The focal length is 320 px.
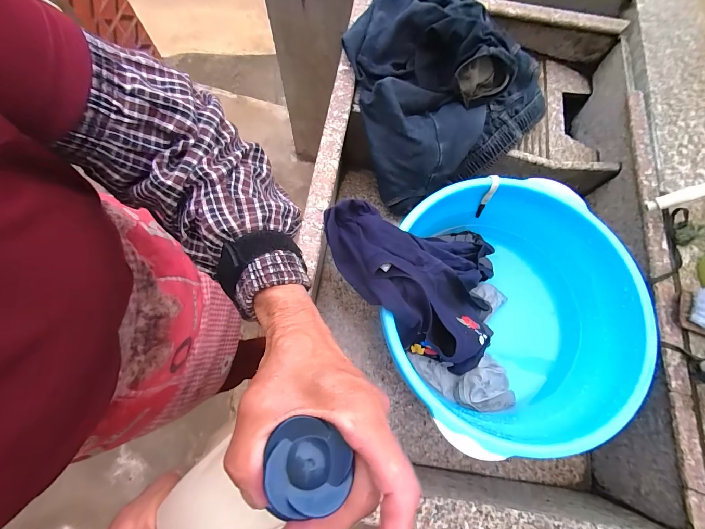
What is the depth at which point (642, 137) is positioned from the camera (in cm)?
60.5

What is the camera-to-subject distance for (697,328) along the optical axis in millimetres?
477

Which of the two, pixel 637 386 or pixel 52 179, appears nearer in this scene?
pixel 52 179

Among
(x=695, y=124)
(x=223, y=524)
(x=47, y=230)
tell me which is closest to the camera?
(x=47, y=230)

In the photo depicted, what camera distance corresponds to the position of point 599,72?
757 millimetres

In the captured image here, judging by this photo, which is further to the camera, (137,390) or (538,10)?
(538,10)

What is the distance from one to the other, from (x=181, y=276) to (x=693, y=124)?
3.124 ft

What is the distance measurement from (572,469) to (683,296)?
1.195 ft

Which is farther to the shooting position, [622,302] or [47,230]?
[622,302]

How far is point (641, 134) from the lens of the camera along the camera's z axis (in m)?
0.609

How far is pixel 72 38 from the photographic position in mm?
175

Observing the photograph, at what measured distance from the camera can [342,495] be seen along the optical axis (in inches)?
5.87

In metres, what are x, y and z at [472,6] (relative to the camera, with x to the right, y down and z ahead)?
(0.221, -0.477, 0.586)

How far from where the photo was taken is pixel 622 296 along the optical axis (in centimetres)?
53.5

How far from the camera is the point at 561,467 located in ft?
1.949

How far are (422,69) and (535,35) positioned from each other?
0.348 m

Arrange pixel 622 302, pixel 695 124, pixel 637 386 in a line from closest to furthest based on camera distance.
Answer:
pixel 637 386 < pixel 622 302 < pixel 695 124

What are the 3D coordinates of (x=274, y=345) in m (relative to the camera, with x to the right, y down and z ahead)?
(-0.044, 0.046, 0.180)

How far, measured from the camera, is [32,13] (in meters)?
0.160

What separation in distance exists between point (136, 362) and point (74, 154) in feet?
0.704

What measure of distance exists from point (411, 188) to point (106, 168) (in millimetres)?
506

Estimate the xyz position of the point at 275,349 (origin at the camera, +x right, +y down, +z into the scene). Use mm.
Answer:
(-44, 48, 179)

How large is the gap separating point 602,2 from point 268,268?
1.029 meters
